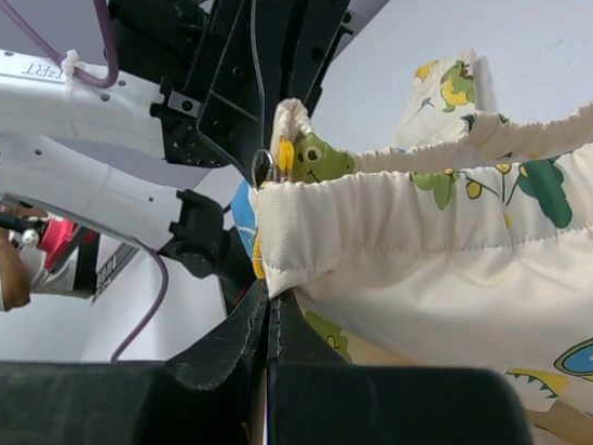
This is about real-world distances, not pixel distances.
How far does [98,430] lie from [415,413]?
23mm

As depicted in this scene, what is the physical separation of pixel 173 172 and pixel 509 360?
0.735 meters

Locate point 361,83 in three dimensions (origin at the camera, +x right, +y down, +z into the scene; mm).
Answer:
(92, -197, 609)

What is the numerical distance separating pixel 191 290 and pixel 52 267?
91.1 centimetres

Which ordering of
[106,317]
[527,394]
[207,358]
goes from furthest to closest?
[106,317]
[527,394]
[207,358]

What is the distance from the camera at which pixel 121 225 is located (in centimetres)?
46.8

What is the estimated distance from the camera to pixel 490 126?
7.92 inches

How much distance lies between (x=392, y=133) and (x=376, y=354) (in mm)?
403

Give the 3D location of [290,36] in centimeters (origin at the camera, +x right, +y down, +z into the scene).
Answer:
(-0.3, -9.0, 20.6)

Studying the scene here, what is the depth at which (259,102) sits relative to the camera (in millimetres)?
193

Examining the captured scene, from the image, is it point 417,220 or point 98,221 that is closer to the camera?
point 417,220

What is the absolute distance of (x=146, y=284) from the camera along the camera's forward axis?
833mm

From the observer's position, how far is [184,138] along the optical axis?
1.138ft

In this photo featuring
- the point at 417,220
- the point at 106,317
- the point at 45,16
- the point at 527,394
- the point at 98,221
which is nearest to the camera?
the point at 417,220

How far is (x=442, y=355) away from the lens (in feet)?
0.534

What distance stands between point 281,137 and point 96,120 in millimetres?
236

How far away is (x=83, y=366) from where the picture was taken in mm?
33

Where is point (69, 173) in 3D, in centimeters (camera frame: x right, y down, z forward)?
(-23.3, -5.0, 42.8)

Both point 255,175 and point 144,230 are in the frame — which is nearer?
point 255,175

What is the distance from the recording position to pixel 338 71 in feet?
2.179

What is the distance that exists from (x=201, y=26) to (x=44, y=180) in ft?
0.819

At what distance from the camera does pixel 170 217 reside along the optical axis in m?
0.487

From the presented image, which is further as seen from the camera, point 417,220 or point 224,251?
point 224,251
